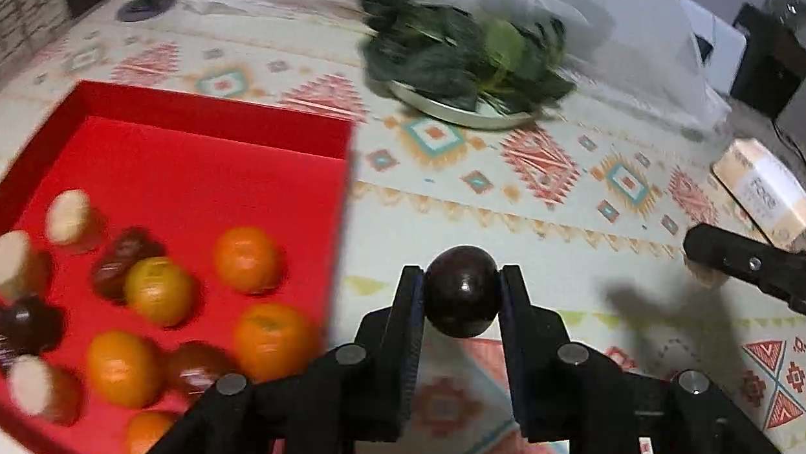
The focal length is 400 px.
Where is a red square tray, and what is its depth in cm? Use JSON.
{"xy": [160, 151], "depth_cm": 21.3}
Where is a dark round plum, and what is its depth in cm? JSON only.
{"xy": [461, 300], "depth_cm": 11.2}
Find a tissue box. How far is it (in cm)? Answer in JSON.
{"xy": [764, 190], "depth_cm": 35.9}
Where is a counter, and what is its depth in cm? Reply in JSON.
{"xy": [528, 190], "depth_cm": 30.1}
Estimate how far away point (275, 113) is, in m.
0.230
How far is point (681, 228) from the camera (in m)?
0.327
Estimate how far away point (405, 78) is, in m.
0.283
